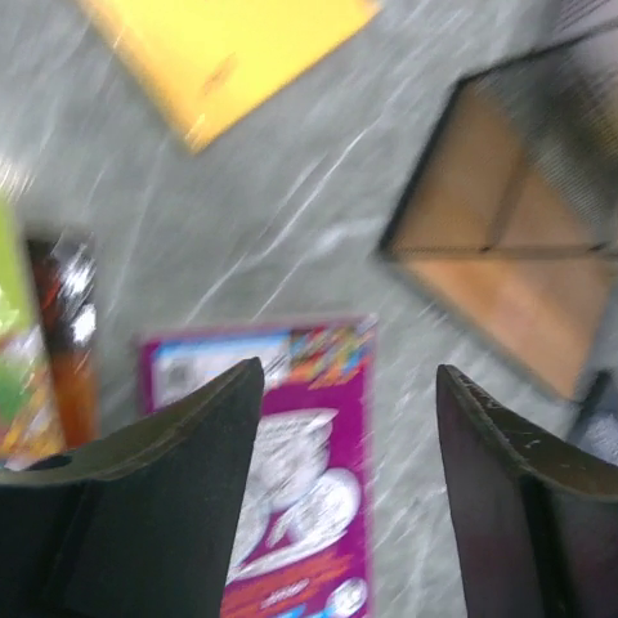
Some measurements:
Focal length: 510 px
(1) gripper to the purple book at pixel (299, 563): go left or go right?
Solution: left
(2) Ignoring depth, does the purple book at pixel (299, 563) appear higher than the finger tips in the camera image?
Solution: no
